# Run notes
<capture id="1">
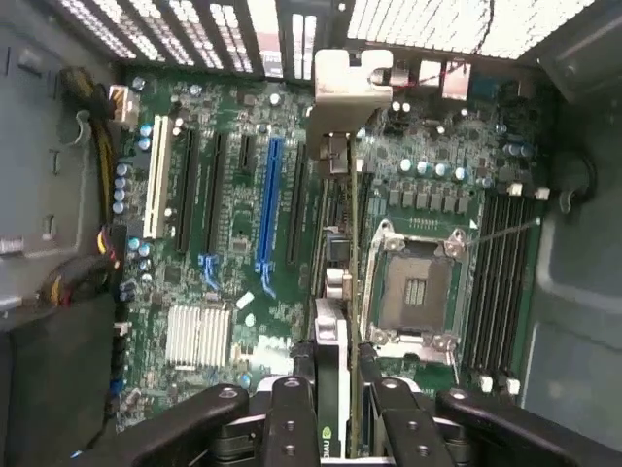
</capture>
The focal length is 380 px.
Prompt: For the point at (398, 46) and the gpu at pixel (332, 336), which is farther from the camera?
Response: The point at (398, 46).

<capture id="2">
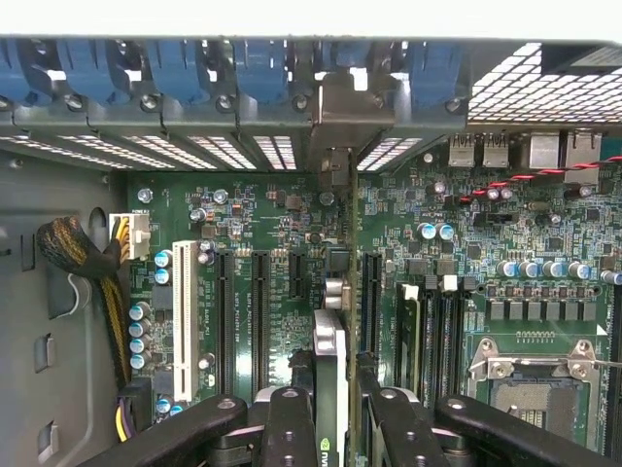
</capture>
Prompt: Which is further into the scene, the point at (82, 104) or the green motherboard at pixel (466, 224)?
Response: The green motherboard at pixel (466, 224).

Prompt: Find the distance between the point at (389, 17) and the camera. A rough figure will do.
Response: 6cm.

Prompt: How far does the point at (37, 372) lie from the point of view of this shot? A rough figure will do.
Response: 15cm.

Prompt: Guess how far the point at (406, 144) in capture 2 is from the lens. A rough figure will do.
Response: 13cm.

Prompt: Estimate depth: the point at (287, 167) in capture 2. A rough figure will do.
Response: 19cm.

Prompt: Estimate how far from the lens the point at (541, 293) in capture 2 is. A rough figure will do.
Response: 21cm.

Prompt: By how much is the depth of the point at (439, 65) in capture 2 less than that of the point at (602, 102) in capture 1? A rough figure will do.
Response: 14cm.

